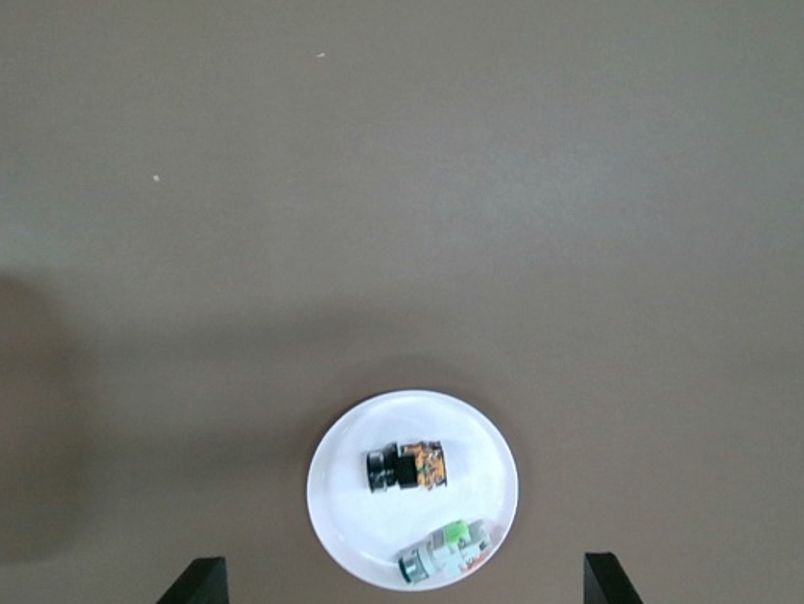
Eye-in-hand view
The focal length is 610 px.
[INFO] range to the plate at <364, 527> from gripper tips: 0.40 m
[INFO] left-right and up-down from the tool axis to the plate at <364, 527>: left: 0.06 m; down: 0.15 m
